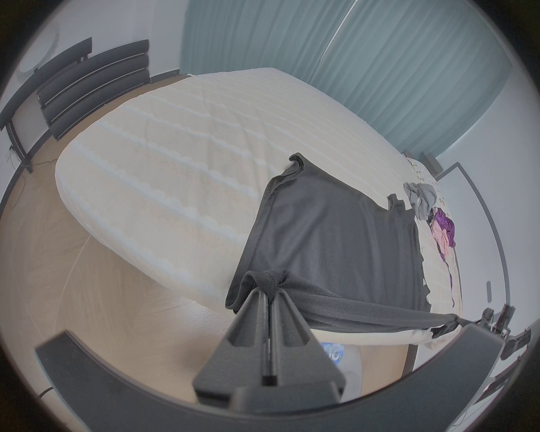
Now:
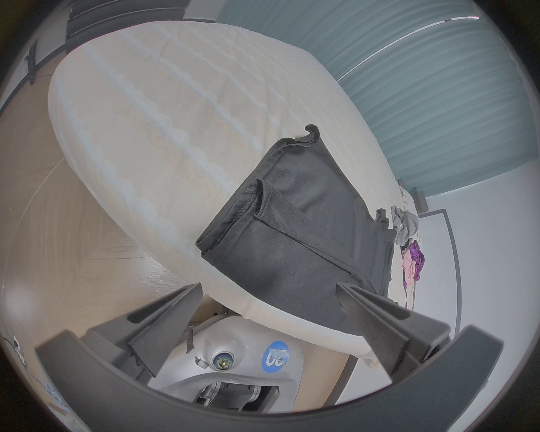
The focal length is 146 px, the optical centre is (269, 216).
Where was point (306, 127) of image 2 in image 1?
[290, 158]
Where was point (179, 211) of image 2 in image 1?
[209, 270]
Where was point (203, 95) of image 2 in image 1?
[195, 167]
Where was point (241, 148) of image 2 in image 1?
[240, 202]
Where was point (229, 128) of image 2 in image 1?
[226, 189]
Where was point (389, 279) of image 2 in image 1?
[422, 260]
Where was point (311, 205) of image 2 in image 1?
[315, 226]
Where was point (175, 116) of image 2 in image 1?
[181, 196]
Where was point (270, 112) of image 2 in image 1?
[254, 155]
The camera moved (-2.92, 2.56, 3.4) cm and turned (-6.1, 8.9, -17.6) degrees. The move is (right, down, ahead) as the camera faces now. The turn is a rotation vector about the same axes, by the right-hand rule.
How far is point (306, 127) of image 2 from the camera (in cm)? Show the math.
Match in image 1: (290, 158)
Lens distortion: too large to triangulate
Depth by eye ≈ 22.5 cm
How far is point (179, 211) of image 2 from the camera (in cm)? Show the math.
Match in image 1: (209, 270)
Lens distortion: too large to triangulate
Depth by eye ≈ 12.4 cm
